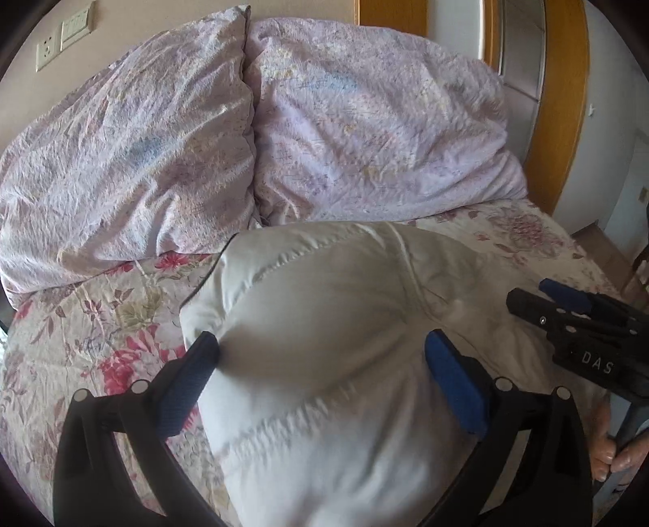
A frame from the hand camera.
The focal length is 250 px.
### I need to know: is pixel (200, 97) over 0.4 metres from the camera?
Nope

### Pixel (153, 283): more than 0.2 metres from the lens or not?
Yep

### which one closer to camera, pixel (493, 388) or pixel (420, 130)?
Pixel (493, 388)

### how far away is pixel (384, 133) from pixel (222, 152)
Approx. 0.216 metres

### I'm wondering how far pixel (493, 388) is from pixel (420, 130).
Approx. 0.340 metres

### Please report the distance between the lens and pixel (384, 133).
Approx. 0.303 metres

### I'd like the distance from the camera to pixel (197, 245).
Approx. 0.284 metres

